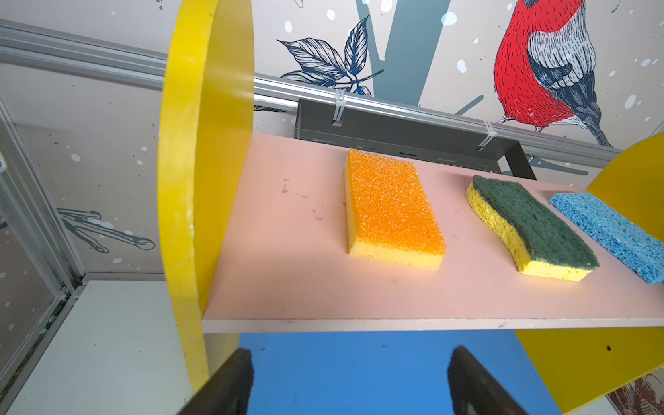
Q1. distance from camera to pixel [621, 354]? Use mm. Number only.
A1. 336

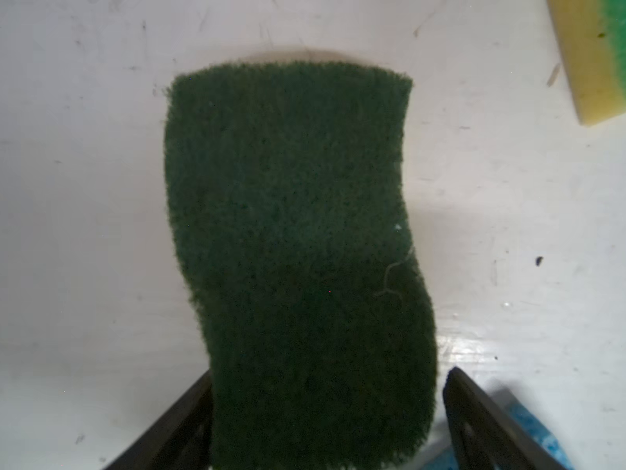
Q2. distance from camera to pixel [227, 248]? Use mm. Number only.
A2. 75

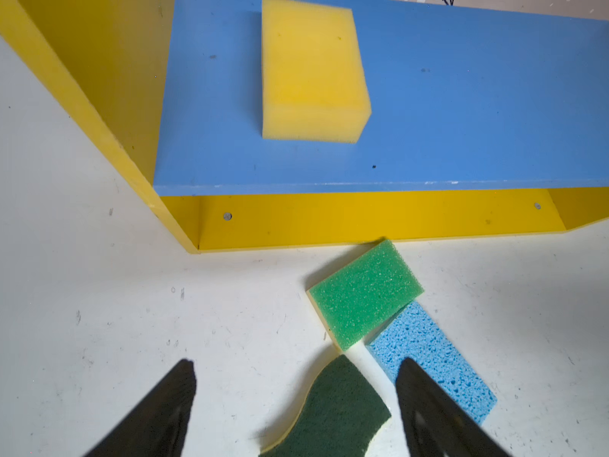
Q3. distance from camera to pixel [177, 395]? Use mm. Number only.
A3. 81

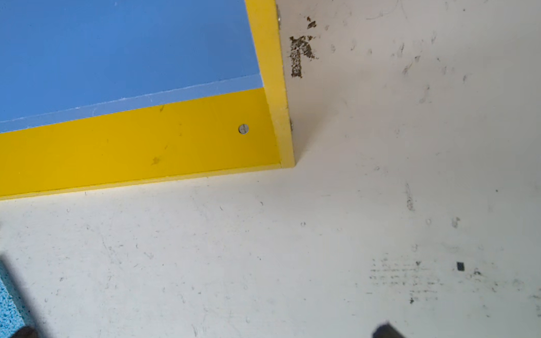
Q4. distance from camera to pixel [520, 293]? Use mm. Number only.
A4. 275

